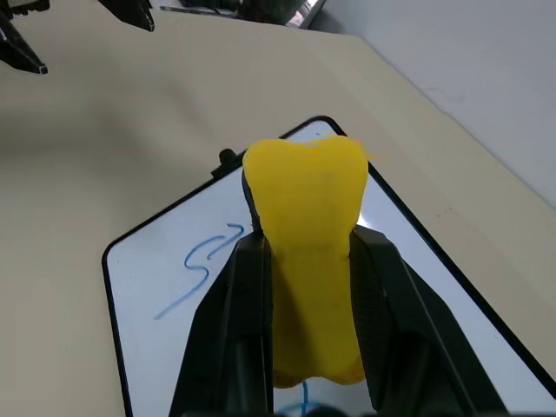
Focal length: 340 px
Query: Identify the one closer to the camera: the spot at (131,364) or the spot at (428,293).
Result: Looks like the spot at (428,293).
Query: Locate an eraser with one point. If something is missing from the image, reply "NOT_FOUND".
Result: (307,234)
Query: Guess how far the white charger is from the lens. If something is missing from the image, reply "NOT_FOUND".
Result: NOT_FOUND
